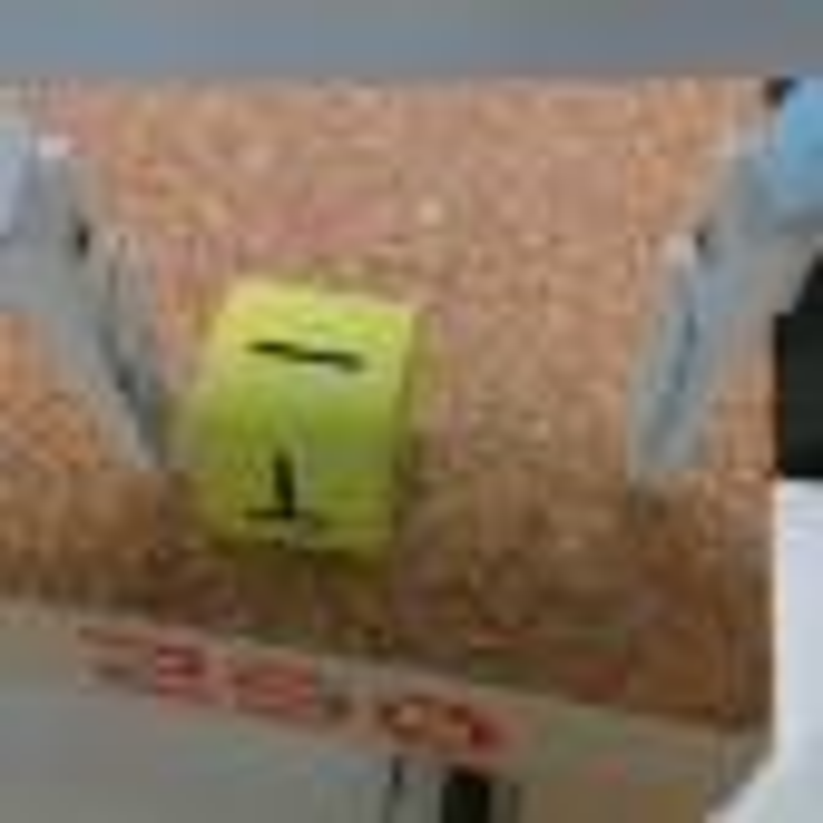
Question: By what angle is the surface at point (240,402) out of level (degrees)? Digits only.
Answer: 8

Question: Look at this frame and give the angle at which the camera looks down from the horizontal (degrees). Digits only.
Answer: 51

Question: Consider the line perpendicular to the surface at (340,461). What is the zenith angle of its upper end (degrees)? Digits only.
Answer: 86

